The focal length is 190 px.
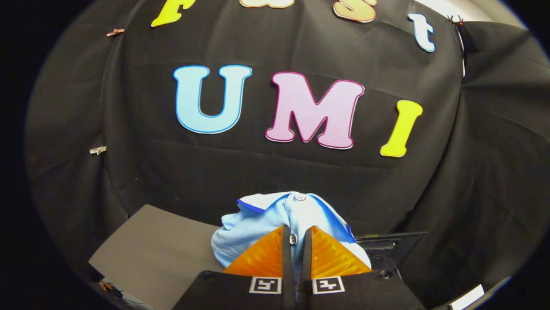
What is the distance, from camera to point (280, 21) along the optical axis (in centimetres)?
55.7

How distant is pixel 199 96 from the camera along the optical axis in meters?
0.679

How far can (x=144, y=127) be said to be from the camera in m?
0.739

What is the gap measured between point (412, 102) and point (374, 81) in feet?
0.708

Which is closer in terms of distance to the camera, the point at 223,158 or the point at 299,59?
the point at 299,59

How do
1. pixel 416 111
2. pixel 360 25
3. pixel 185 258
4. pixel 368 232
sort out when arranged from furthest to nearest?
pixel 368 232, pixel 416 111, pixel 360 25, pixel 185 258

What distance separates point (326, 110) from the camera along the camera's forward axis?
0.681 metres

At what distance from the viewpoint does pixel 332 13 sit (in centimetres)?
52.5

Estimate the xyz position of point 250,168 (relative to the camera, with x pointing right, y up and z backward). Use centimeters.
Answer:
(-10.2, -6.4, -78.7)

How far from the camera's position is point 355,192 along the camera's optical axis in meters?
0.801

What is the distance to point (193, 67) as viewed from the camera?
62.9cm

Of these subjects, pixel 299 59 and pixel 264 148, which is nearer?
pixel 299 59

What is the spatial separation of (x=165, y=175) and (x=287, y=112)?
692 mm

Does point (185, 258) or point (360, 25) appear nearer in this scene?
point (185, 258)

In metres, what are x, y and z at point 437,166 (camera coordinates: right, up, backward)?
(0.856, -0.077, -0.725)

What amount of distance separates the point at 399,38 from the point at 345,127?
547 mm

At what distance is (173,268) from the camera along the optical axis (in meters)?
0.273

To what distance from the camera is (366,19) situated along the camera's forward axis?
51.7 centimetres

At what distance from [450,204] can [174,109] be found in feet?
4.591

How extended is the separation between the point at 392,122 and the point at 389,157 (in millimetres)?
179

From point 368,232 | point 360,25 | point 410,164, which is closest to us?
point 360,25

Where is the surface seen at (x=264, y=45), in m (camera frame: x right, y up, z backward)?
(-0.053, 0.469, -0.602)

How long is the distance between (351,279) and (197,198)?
3.052ft
